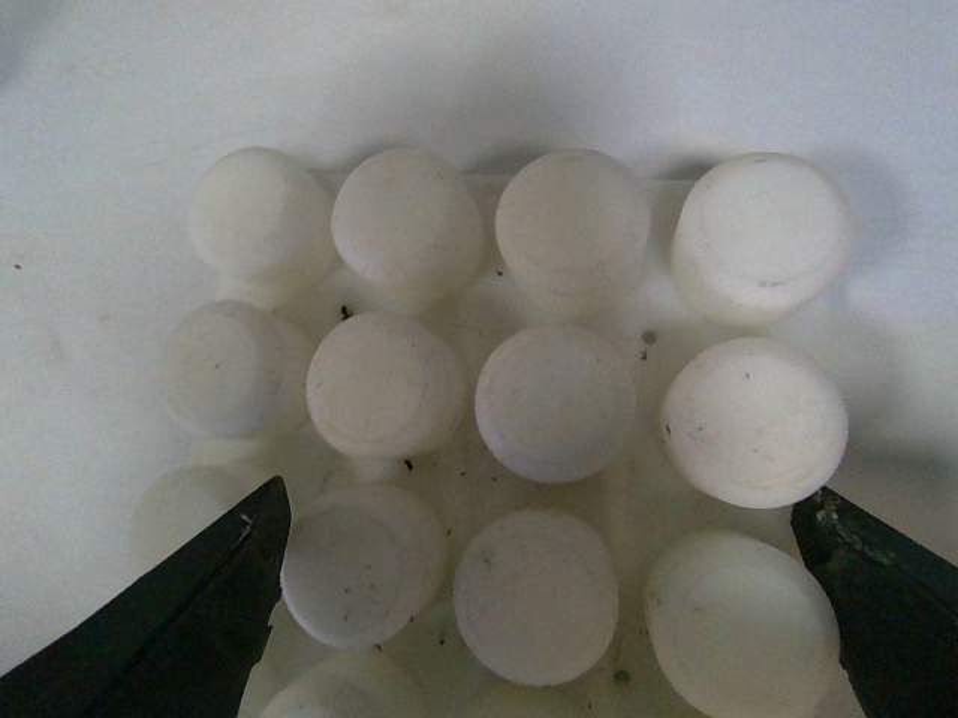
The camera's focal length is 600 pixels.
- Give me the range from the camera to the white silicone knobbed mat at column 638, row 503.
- about 10.7 centimetres
